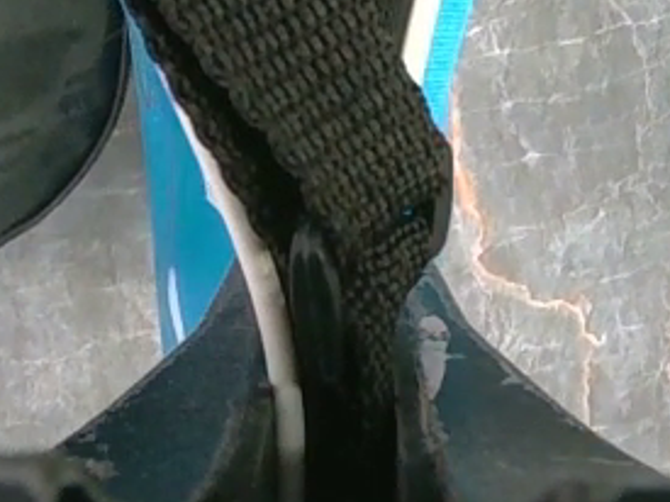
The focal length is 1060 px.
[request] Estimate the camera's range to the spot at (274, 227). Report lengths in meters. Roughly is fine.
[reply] About 0.10 m.
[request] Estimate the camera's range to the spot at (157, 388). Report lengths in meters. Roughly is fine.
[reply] About 0.09 m.
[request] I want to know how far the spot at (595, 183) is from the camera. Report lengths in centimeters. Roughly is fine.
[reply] About 36 cm.
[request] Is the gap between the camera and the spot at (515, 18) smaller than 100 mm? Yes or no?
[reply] No.
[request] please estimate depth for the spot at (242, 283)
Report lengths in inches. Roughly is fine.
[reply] About 5 in.
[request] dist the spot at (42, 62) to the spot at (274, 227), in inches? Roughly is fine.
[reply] About 9 in.
